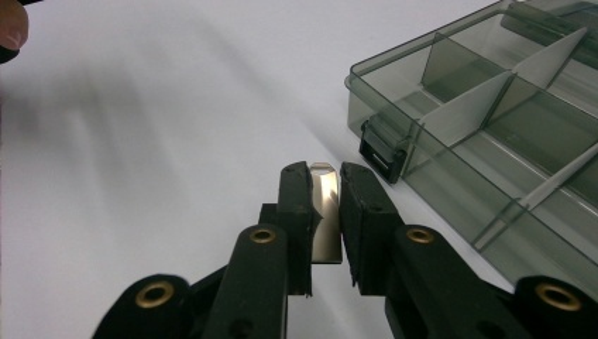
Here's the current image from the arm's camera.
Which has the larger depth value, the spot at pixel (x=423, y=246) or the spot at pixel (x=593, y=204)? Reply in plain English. The spot at pixel (x=593, y=204) is the more distant one.
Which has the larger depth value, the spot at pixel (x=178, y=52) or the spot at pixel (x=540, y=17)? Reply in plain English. The spot at pixel (x=178, y=52) is the more distant one.
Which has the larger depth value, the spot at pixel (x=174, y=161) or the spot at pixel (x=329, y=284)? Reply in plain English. The spot at pixel (x=174, y=161) is the more distant one.
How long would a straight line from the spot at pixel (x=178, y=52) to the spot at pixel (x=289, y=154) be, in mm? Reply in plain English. approx 146 millimeters
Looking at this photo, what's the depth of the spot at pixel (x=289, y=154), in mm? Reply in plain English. About 178 millimeters.
